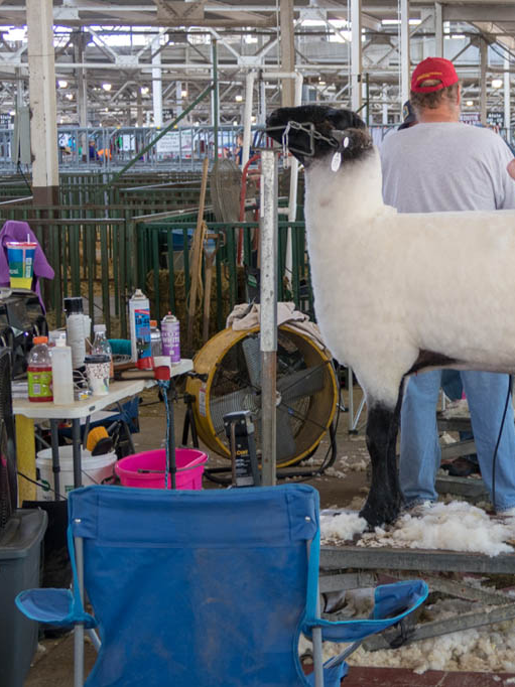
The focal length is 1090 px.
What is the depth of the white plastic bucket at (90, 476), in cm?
504.3
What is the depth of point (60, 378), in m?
4.484
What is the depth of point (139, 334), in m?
5.207
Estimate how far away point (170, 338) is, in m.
5.246
